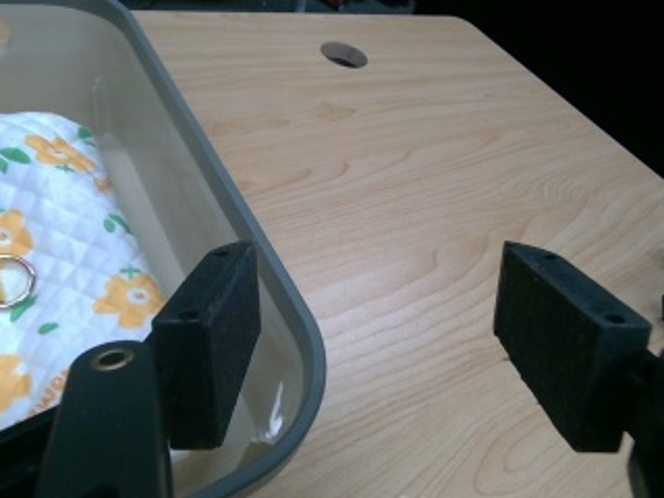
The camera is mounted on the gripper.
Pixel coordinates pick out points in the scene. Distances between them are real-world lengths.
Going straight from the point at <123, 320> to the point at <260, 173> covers 0.153m.
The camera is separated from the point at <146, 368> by 0.064m.
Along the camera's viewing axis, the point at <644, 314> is 0.322m out.
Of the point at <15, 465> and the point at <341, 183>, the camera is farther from the point at <341, 183>.
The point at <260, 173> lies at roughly 0.312m from the camera.
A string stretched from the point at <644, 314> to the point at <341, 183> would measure 0.239m.
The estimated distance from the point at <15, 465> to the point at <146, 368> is 0.022m.
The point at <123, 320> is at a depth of 0.189m.
